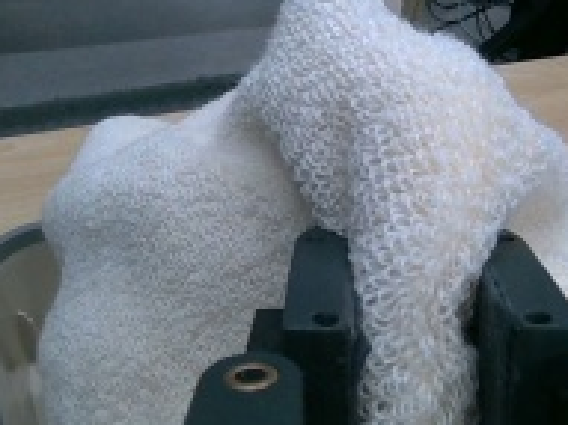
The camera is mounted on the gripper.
Please report the distance between the lens and the towel located at 408,179.
~9.3 cm.

Please report the distance between the lens and the point at 25,346.
~34.4 cm.

Please report the distance between the lens and the point at 224,292.
~13.1 cm.

